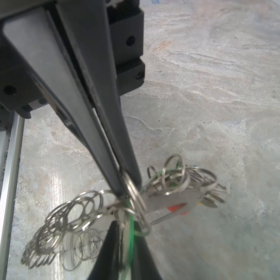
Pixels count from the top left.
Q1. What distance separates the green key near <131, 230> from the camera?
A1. 84 millimetres.

